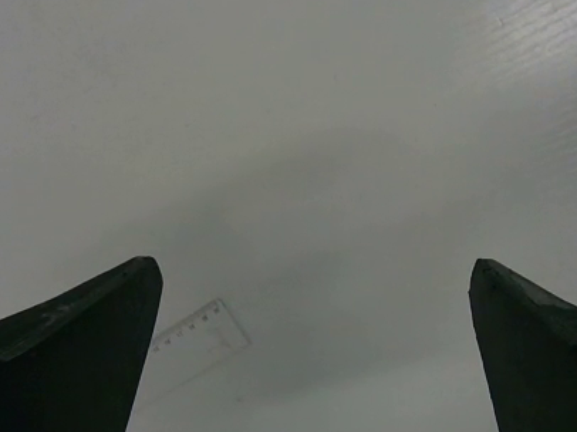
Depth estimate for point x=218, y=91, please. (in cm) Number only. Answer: 30.2
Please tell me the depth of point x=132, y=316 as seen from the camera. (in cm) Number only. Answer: 13.5
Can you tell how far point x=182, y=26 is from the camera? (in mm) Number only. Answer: 300
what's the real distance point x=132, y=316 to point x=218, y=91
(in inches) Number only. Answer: 7.5
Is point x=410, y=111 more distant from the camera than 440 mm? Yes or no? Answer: No.
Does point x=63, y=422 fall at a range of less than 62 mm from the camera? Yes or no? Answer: No.
